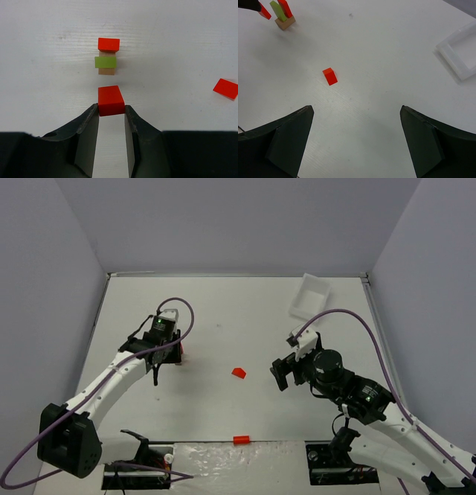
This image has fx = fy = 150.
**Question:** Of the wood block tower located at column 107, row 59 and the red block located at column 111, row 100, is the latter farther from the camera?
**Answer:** no

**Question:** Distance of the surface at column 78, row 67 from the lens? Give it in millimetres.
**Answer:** 240 mm

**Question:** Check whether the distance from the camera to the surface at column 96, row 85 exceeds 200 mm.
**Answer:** yes

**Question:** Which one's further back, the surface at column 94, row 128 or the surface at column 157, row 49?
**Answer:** the surface at column 157, row 49

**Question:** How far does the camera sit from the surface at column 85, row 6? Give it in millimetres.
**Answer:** 219 mm

